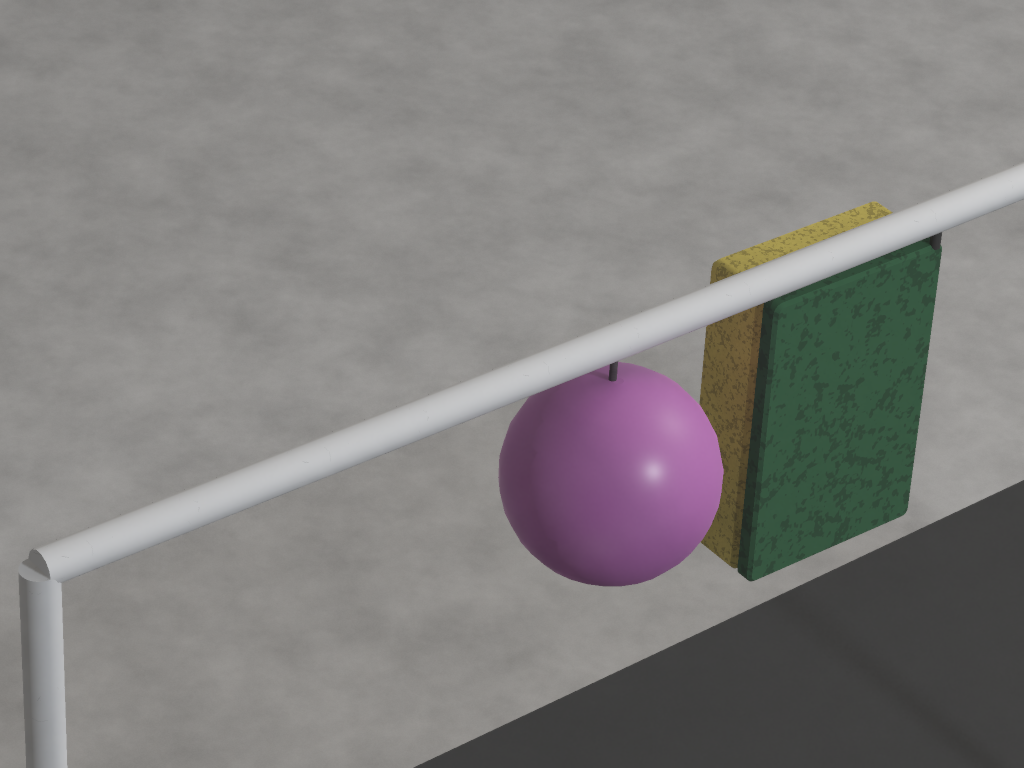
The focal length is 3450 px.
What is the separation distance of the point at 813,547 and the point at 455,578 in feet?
4.646

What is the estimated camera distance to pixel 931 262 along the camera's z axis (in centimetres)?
91.4

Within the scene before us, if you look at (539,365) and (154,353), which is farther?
(154,353)

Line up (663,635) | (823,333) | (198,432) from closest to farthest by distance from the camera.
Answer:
(823,333) < (663,635) < (198,432)

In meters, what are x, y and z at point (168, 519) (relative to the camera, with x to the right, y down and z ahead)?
(-0.077, 0.030, 0.775)

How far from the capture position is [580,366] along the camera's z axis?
0.838 meters

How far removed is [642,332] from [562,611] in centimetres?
148.8

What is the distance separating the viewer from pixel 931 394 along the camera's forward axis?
8.420ft

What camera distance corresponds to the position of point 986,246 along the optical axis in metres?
2.745

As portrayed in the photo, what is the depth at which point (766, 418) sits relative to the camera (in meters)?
0.904

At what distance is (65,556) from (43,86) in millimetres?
2164

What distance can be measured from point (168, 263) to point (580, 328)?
0.325 meters

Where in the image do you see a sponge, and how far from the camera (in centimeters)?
(817, 400), 91.3 centimeters

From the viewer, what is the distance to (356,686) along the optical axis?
225.1cm

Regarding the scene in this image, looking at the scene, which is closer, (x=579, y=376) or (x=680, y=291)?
(x=579, y=376)

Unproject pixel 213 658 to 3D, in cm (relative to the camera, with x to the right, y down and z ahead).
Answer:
(-19.6, 18.1, 226.8)

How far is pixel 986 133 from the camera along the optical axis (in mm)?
2896

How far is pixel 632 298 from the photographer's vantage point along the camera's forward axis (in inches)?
104.59
